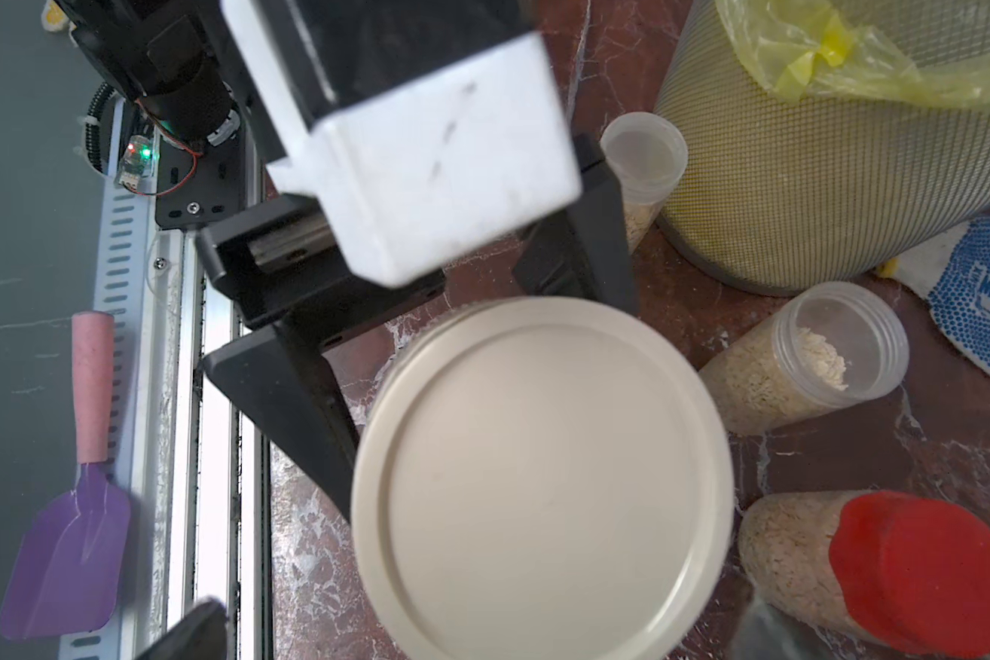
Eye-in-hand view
### What left/right and up/down correction puts the thin yellow plastic liner at (817, 59) dead ahead of the jaws? In mm, please. Leave out the unit. Positive means left and up.
[-154, 89]

### Checking alignment with the red-capped jar at (887, 567): does the arm go left or right?
right

### Say the move that gets the fingers lined up with the beige lid at (545, 483). In mm, please. Leave out the unit. Use signs: + is left and up.
[-14, 14]

